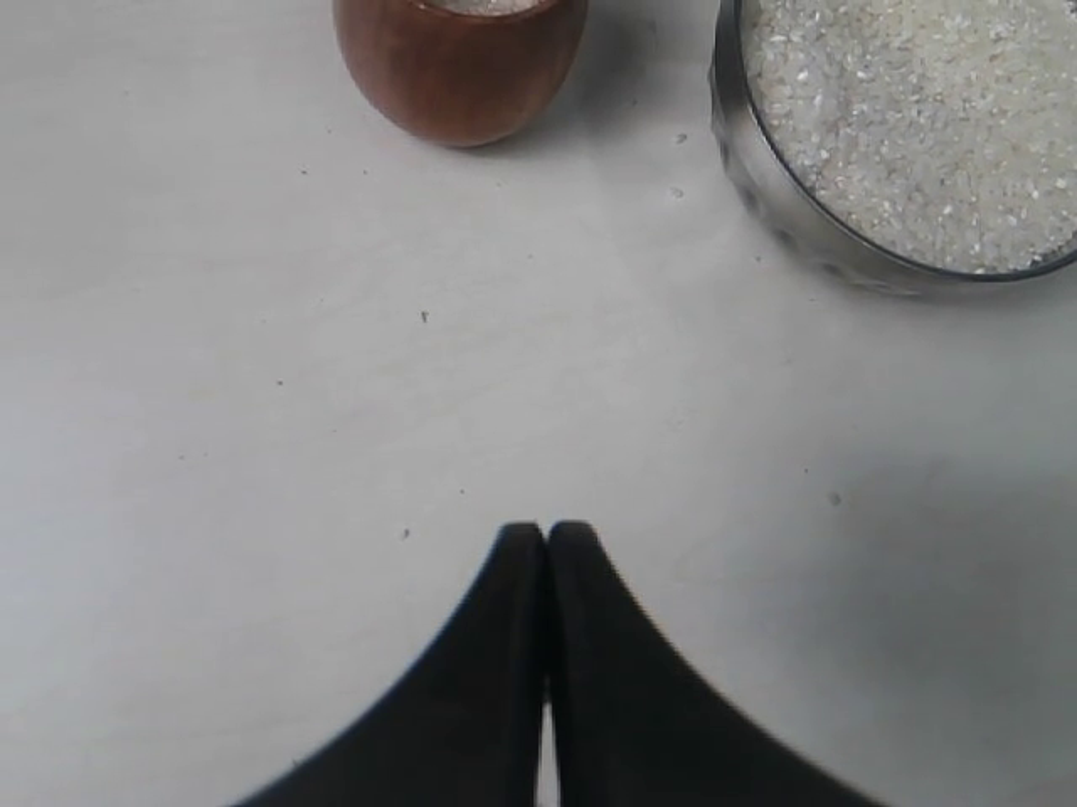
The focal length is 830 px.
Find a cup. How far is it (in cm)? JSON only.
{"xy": [458, 64], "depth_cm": 22.4}
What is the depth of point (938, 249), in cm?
24.5
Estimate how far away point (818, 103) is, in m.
0.248
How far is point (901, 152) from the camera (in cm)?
25.4
